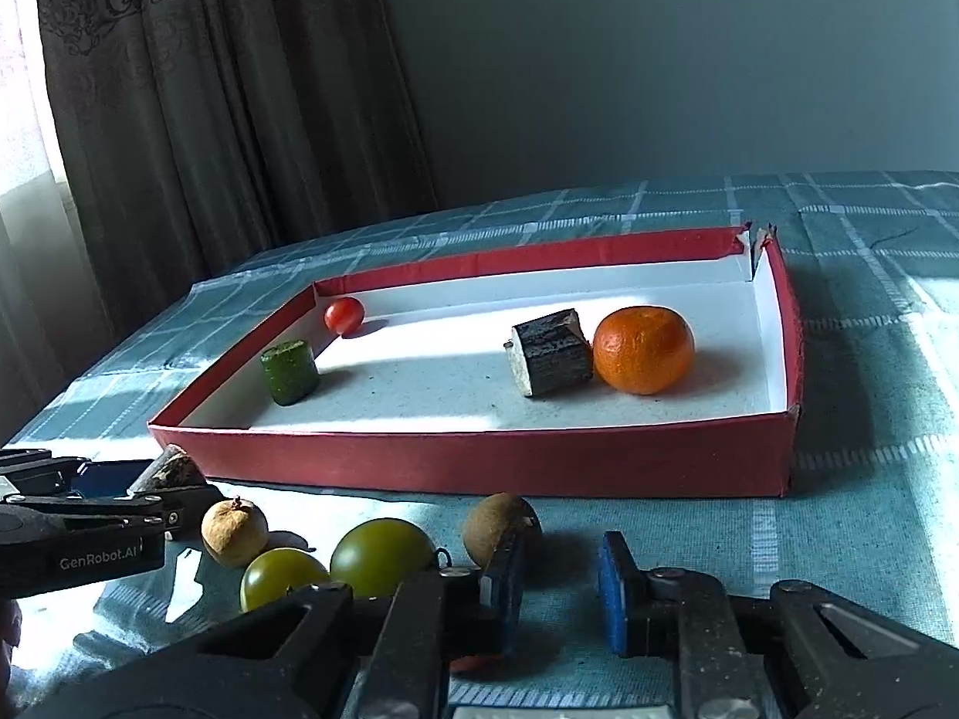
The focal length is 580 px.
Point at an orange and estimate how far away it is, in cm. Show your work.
Position in the image: (641, 347)
Edges: (593, 350), (693, 350)
Size in pixels = 693 - 593 = 100 px
Actual size ≈ 4.4 cm
Distance from the camera = focal length · actual size / size in pixels = 580 · 4.4 / 100 = 25.5 cm
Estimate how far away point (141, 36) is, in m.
0.647
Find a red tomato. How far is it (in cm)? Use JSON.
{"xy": [344, 315], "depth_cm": 37.4}
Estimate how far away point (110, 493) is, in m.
0.214
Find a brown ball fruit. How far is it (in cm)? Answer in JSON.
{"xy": [233, 527], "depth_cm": 19.9}
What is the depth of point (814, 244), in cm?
37.2
